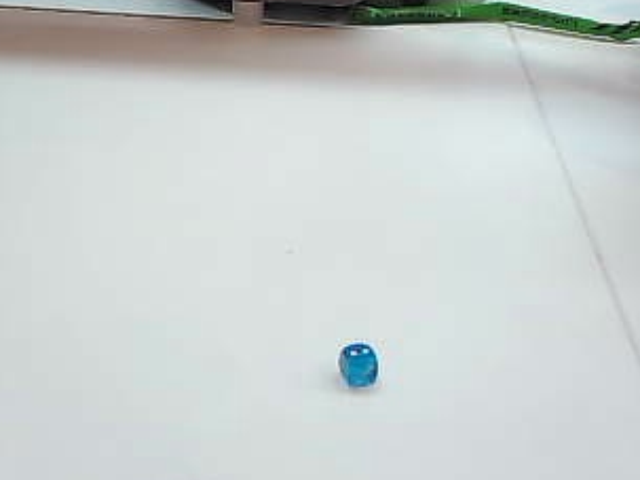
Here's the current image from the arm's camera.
Of the point at [138, 235] and the point at [195, 419], the one farther from the camera is the point at [138, 235].
Straight-line distance, the point at [514, 187] to the point at [305, 72]: 182 mm.
Relative to the camera, the point at [305, 72] is deeper than the point at [514, 187] by 118 mm.
The vector from the point at [550, 411] to the point at [195, 419] has a length of 129 mm.
Of the point at [250, 77] and the point at [634, 442], the camera is farther from the point at [250, 77].
